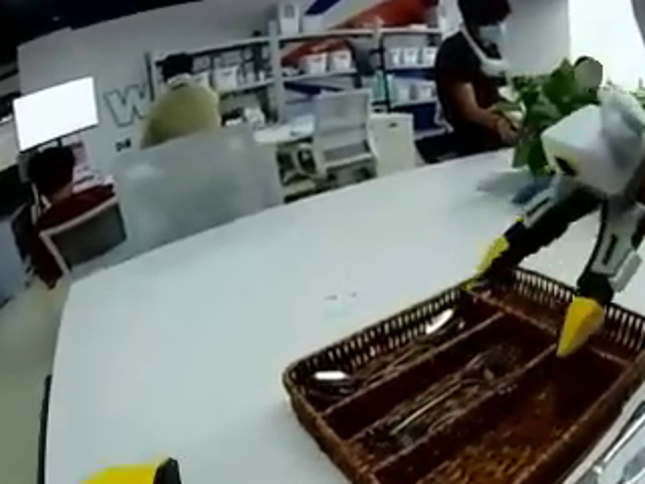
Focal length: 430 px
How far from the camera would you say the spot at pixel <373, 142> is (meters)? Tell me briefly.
3.09 meters.
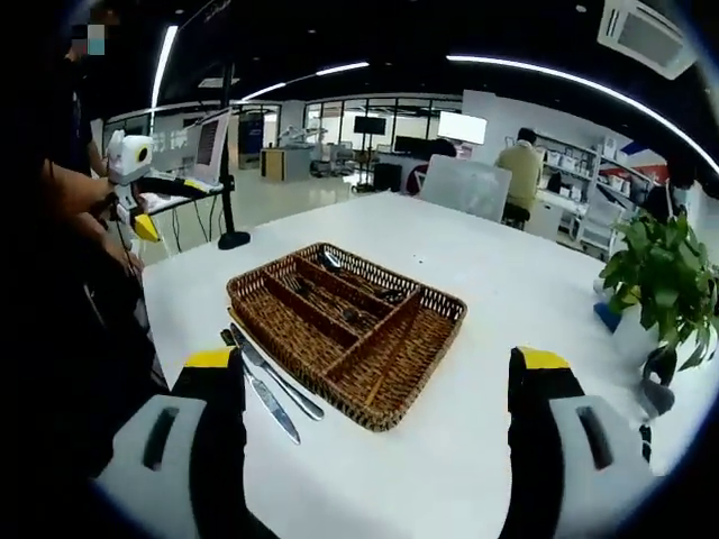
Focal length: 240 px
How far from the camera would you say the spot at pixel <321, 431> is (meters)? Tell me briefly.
0.21 meters.
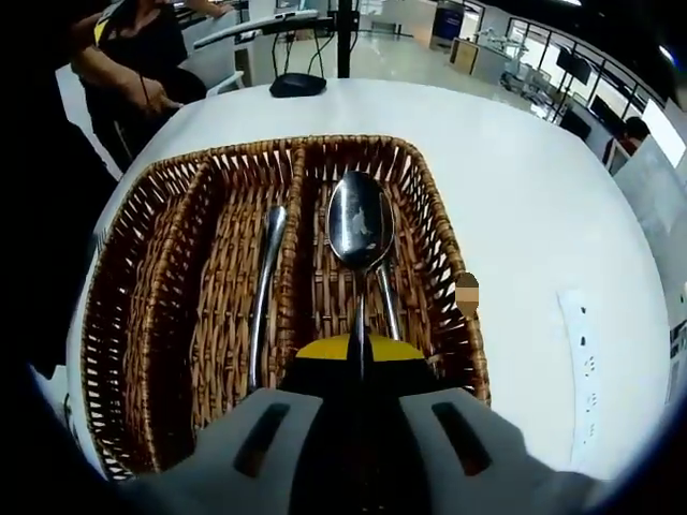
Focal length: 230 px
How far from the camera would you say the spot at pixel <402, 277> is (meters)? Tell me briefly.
0.14 meters.
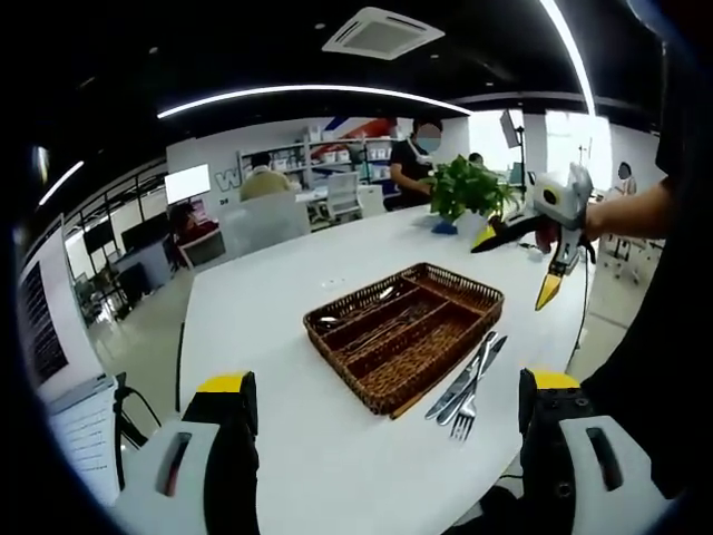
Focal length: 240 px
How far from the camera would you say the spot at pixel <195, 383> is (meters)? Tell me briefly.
0.32 meters.
